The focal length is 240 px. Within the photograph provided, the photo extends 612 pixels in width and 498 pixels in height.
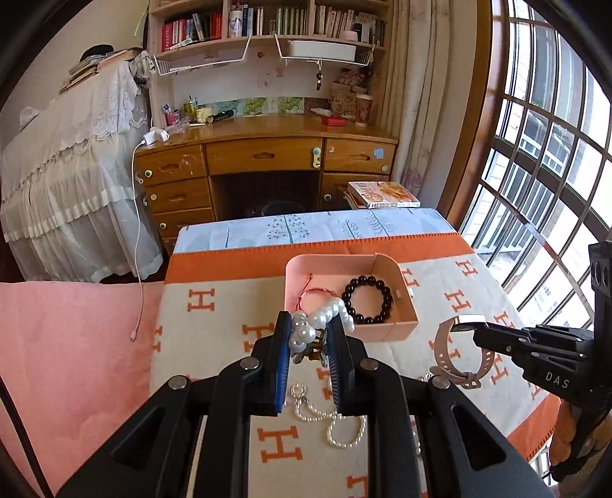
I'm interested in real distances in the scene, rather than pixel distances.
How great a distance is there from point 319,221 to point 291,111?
1.085m

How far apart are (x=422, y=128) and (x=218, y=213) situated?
1.046 meters

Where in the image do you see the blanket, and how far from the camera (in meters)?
[217, 344], 0.296 meters

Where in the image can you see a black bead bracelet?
(367,300)

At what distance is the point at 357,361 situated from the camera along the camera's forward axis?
7.5 cm

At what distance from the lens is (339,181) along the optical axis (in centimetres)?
102.5

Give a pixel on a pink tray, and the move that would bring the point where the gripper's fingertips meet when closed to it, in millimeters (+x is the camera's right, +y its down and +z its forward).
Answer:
(386,332), offset (110, 61, 159)

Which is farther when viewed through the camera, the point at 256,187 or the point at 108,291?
the point at 256,187

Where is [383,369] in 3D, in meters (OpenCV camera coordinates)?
(0.026, 0.036, 0.069)

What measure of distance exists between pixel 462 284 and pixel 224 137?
0.936m

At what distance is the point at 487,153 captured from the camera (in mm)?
644

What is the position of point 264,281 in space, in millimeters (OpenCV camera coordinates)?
(-66, 36, 382)

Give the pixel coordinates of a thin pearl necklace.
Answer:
(329, 417)

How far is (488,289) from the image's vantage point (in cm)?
37.9

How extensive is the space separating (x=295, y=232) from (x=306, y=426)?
35.8 cm

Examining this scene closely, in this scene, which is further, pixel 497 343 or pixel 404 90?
pixel 404 90

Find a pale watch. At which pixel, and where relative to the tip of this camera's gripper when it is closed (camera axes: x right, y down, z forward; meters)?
(455, 352), offset (0.234, 0.108, 0.160)

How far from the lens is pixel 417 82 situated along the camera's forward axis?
26.97 inches

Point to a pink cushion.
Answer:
[76,364]

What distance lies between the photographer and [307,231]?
1.588 feet

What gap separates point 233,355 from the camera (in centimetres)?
28.7

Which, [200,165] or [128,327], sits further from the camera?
[200,165]

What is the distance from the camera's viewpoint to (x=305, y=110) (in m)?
1.224
